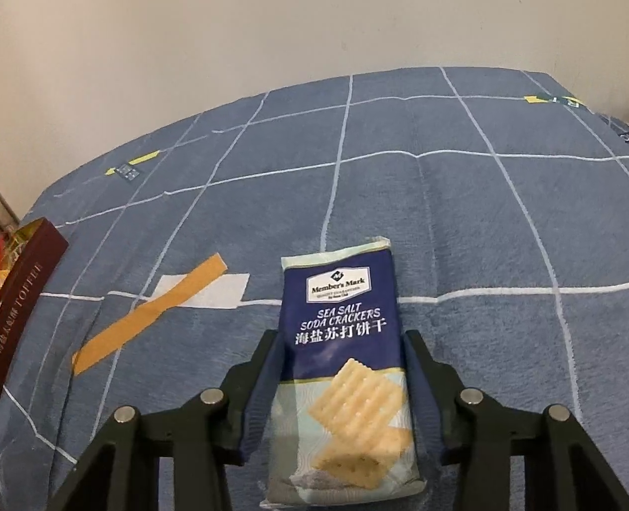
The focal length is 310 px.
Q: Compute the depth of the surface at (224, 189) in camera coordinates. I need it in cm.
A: I'd estimate 25.5cm.
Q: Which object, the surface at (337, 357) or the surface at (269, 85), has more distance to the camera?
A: The surface at (269, 85) is deeper.
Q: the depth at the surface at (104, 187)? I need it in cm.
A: Approximately 38.9cm.
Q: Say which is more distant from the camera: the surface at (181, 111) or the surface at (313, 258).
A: Farther: the surface at (181, 111)
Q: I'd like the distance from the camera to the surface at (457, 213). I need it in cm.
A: Its depth is about 16.5cm.
